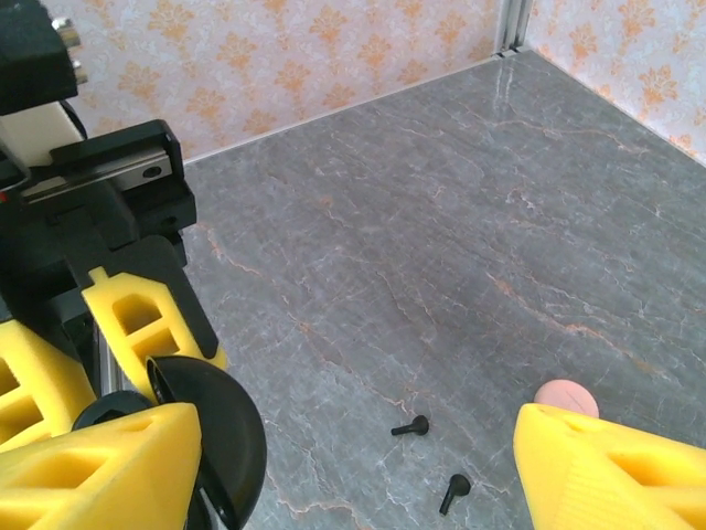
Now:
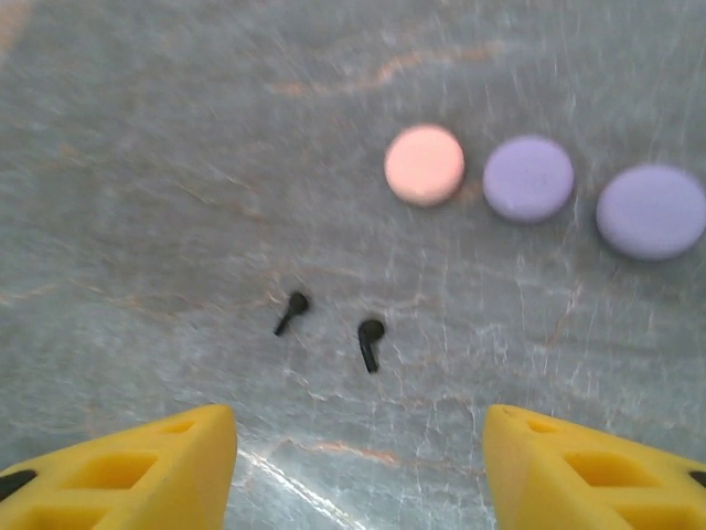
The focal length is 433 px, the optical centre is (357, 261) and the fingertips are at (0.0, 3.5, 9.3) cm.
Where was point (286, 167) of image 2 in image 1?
[468, 331]
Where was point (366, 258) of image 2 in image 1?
[485, 435]
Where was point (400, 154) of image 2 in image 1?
[553, 386]
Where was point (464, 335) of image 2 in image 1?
out of view
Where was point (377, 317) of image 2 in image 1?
[469, 479]
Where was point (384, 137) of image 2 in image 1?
[546, 368]
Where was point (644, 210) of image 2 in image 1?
out of view
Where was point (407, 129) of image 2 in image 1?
[565, 376]
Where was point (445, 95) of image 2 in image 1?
[604, 375]
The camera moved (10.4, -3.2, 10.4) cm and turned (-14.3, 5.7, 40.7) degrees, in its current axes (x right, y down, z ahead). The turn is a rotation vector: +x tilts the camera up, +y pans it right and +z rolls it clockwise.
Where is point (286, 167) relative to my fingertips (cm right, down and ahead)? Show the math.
Match in image 1: (468, 331)
Lens distortion: small
With the camera's turn undone = (468, 331) rotated by (14.3, -5.7, -40.7) degrees = (409, 157)
Parallax in x = 409 − 286 = 123 px
Pixels from centre = 409 − 357 = 52 px
Depth = (focal length × move right − pixels from centre × move ahead) ÷ parallax = (433 × 10.4 − 52 × 10.4) ÷ 123 = (4503.2 − 540.8) ÷ 123 = 3962.4 ÷ 123 = 32.2 cm
Right of the camera = (x − centre x) × depth ÷ focal length = (286 − 357) × 32.2 ÷ 433 = -5.3 cm
Down from the camera = (y − centre y) × depth ÷ focal length = (167 − 261) × 32.2 ÷ 433 = -7.0 cm
From the fingertips = (right, down, depth) − fingertips = (-5.3, -7.0, 32.2) − (0.0, 3.5, 9.3) = (-5.3, -10.5, 22.9) cm
Between the fingers? no
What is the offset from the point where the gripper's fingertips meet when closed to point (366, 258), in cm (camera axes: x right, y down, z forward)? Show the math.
Match in image 1: (485, 435)
Lens distortion: small
With the camera's turn undone = (485, 435) rotated by (14.3, -5.7, -40.7) degrees = (479, 223)
Parallax in x = 479 − 366 = 113 px
Pixels from centre = 479 − 357 = 122 px
Depth = (focal length × move right − pixels from centre × move ahead) ÷ parallax = (433 × 10.4 − 122 × 10.4) ÷ 113 = (4503.2 − 1268.8) ÷ 113 = 3234.4 ÷ 113 = 28.6 cm
Right of the camera = (x − centre x) × depth ÷ focal length = (366 − 357) × 28.6 ÷ 433 = 0.6 cm
Down from the camera = (y − centre y) × depth ÷ focal length = (258 − 261) × 28.6 ÷ 433 = -0.2 cm
From the fingertips = (right, down, depth) − fingertips = (0.6, -0.2, 28.6) − (0.0, 3.5, 9.3) = (0.6, -3.7, 19.3) cm
Between the fingers? no
